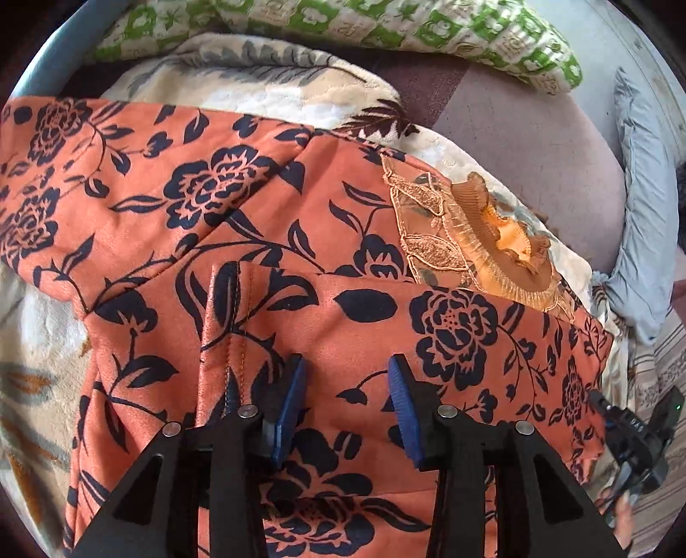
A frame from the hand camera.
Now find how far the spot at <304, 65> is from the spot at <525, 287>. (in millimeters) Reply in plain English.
Somewhere around 306 millimetres.
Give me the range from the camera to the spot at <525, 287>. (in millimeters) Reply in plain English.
I'd say 211 millimetres.
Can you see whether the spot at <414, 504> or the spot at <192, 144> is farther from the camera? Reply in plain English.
The more distant is the spot at <192, 144>.
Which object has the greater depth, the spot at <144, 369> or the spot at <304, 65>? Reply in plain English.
Farther: the spot at <304, 65>
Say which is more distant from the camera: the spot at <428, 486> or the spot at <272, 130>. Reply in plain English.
The spot at <272, 130>, I'd say.
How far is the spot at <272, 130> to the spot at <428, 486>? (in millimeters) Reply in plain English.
Around 260 millimetres, point to point.
